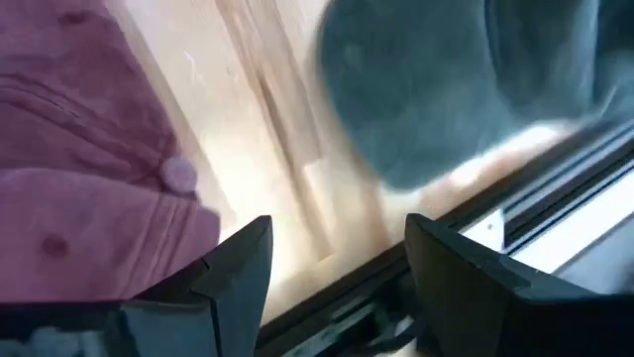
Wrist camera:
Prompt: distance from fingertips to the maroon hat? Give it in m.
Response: 0.10 m

